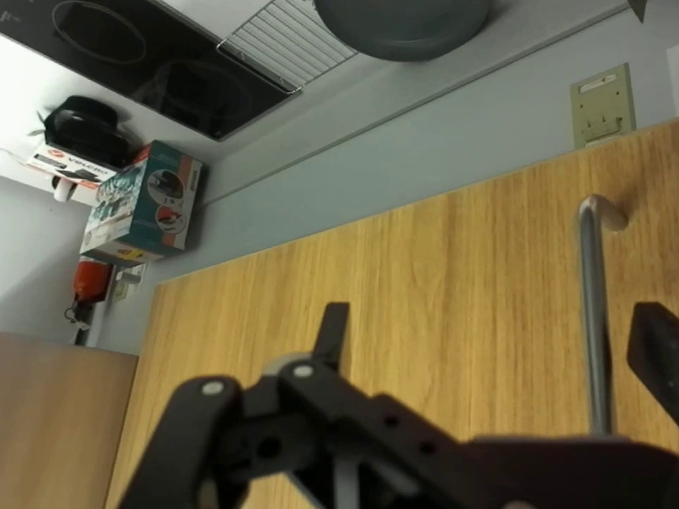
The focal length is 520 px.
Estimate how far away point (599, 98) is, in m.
0.616
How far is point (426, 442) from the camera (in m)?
0.087
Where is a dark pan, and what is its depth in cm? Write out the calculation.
Location: (405, 24)
Edges: (330, 31), (480, 31)
Size in the image = 480 - 330 = 150 px
Real size ≈ 22.7 cm
Distance from the camera = focal length * real size / size in the image = 520 * 22.7 / 150 = 78.7 cm
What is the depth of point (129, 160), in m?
1.248
